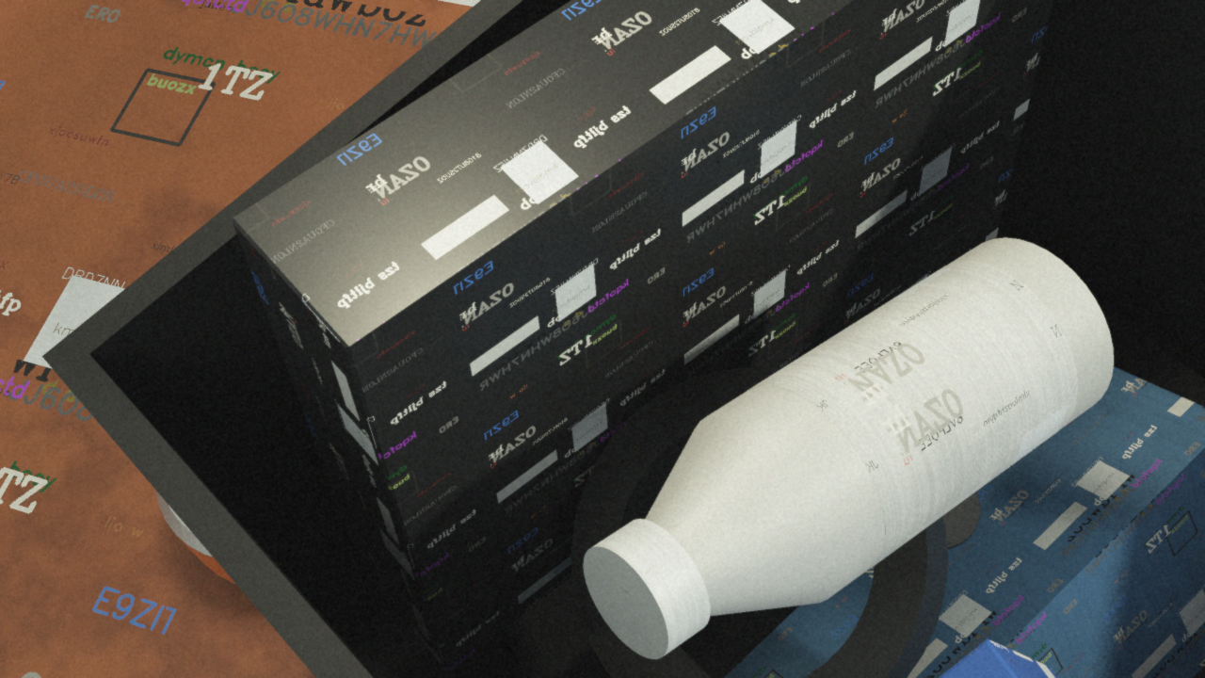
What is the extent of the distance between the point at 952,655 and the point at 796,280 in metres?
0.120

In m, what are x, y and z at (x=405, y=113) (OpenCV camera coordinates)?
(-0.048, -0.055, 0.436)

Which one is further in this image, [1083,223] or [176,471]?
[1083,223]

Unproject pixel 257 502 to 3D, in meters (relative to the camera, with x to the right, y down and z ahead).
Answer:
(-0.105, 0.050, 0.546)

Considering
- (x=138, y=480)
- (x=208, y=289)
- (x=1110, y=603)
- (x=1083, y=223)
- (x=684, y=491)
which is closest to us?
(x=684, y=491)

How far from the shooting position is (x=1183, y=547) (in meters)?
0.527

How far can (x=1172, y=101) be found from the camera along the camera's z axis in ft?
1.726

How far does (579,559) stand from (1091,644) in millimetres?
151

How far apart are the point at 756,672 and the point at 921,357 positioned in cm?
13.9

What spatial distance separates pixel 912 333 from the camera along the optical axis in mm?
444

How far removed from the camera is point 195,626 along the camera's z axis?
661 millimetres

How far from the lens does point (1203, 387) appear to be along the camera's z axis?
628 millimetres

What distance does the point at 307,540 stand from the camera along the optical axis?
57.7cm

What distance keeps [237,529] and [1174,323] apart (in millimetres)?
349

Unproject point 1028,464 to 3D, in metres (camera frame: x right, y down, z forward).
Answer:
(0.130, 0.038, 0.544)

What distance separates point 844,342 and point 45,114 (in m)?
0.486

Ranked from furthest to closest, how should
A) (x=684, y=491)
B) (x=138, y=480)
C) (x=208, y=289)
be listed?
1. (x=138, y=480)
2. (x=208, y=289)
3. (x=684, y=491)

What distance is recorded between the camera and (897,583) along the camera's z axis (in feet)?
1.576

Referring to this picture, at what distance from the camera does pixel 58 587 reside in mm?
681

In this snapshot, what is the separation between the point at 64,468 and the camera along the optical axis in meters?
0.708

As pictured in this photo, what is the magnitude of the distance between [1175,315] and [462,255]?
305mm

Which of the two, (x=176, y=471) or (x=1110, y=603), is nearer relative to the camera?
(x=176, y=471)
